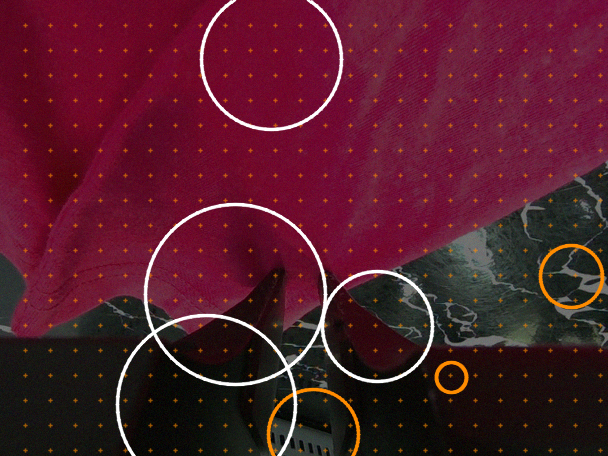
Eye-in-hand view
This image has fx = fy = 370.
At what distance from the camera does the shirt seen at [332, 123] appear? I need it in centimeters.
Estimated at 9.5 centimetres.

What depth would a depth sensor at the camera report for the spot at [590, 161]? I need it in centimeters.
It's 9.9 centimetres away.

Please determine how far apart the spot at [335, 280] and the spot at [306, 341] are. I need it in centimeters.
I get 7.8 centimetres.

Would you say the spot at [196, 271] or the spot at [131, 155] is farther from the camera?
I think the spot at [196, 271].

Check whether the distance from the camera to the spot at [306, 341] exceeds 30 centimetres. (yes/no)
no

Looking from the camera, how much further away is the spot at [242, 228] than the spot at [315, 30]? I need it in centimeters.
It's 4.6 centimetres deeper.

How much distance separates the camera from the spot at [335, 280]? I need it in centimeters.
Looks like 13.0 centimetres.

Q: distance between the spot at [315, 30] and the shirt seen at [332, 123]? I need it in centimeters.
About 2.4 centimetres.

